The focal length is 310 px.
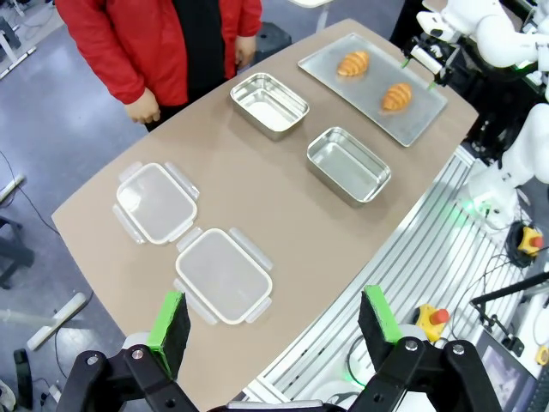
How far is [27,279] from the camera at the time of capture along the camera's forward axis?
1.394m

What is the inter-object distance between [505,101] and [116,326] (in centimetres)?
269.2

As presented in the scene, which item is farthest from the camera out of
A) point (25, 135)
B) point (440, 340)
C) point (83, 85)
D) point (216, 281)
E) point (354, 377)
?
point (83, 85)

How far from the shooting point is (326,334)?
2.365 ft

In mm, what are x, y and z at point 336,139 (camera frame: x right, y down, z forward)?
(154, -176, 745)

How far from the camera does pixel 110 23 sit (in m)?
0.563

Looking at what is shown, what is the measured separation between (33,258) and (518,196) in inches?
95.70

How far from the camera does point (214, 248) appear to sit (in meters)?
0.643

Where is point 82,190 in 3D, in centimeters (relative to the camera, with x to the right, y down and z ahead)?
(-47.2, -5.1, 66.7)

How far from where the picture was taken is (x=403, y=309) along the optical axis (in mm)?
757

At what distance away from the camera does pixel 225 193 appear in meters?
0.693

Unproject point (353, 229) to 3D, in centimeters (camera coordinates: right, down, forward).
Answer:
(17.8, 4.2, 68.3)

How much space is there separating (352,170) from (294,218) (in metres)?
0.193

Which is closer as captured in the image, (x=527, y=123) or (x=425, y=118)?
(x=527, y=123)

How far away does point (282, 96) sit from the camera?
2.558ft

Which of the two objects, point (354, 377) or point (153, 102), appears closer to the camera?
point (354, 377)

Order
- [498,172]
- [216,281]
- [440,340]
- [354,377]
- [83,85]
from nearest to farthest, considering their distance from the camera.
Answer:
[216,281] → [354,377] → [440,340] → [498,172] → [83,85]

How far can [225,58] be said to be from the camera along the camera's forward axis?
34.64 inches

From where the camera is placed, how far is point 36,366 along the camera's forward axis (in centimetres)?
121.1

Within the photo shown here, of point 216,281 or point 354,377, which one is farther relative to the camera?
point 354,377

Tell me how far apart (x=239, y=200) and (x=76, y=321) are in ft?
4.350

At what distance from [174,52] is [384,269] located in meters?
0.797

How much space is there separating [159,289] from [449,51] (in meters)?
0.838
